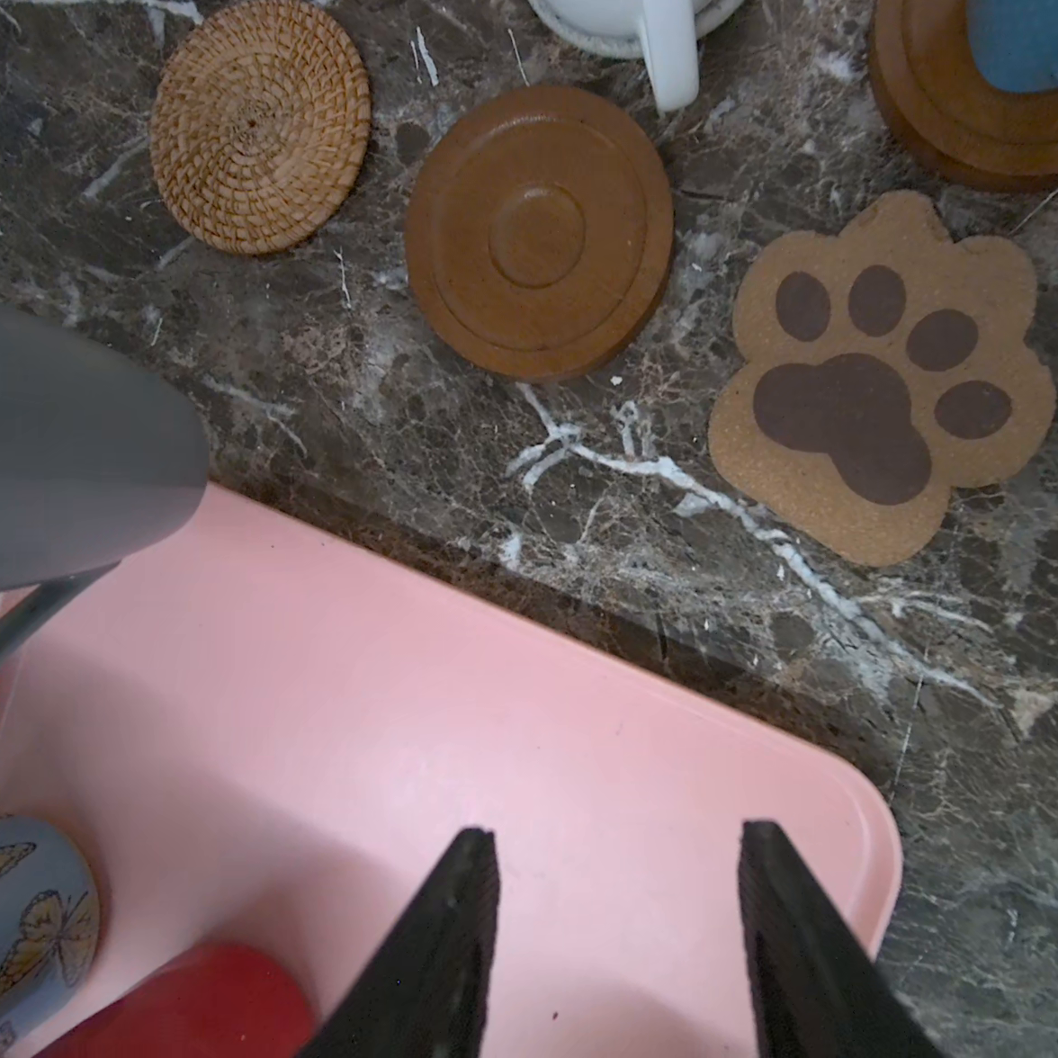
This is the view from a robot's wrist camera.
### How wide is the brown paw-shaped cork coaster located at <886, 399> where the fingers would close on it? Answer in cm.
Just about 11.7 centimeters.

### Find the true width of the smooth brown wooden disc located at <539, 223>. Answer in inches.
It measures about 4.3 inches.

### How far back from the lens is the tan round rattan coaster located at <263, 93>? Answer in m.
About 0.265 meters.

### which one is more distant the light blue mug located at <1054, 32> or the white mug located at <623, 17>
That's the white mug.

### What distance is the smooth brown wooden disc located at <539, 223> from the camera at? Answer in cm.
24.2 centimeters, roughly.

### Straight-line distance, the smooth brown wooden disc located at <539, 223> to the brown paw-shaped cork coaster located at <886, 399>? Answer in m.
About 0.149 meters, straight-line.

